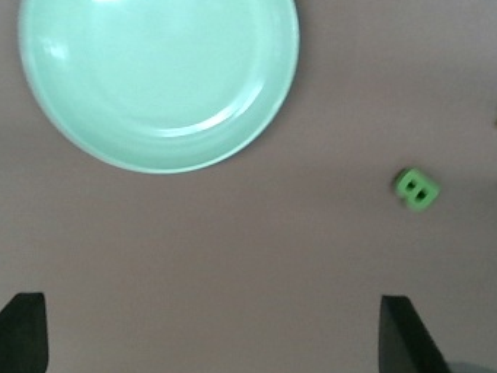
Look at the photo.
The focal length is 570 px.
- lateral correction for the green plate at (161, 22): left
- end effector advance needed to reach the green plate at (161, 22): 272 millimeters
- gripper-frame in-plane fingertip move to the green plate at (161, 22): left: 56 millimeters, then up: 107 millimeters
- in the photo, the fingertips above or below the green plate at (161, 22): below
